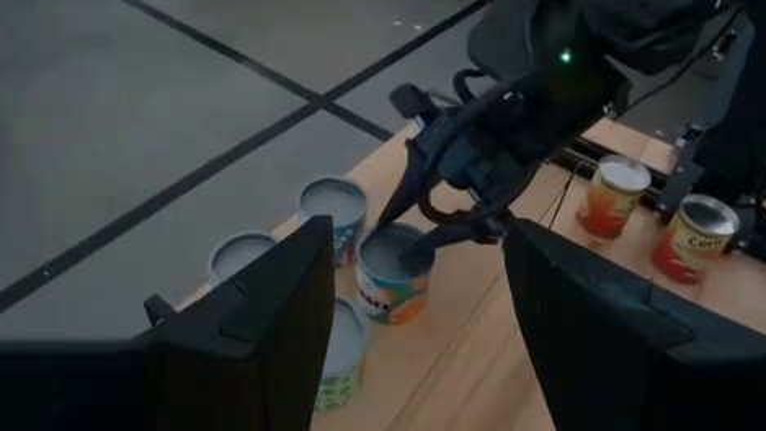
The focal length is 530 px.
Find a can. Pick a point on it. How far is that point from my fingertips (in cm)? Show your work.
Where the fingertips would meet: at (431, 247), depth: about 11.0 cm
Can: at (703, 226), depth: about 66.8 cm
Ahead = object depth - fingertip depth = 66.8 - 11.0 = 55.8 cm
Right of the fingertips: about 39.8 cm
Down from the fingertips: about 7.2 cm
Distance = sqrt(ahead^2 + right^2 + down^2) = sqrt(55.8^2 + 39.8^2 + 7.2^2) = 68.9 cm
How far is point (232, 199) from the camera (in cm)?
195.2
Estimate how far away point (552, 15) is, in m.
0.328
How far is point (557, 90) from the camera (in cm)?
34.0
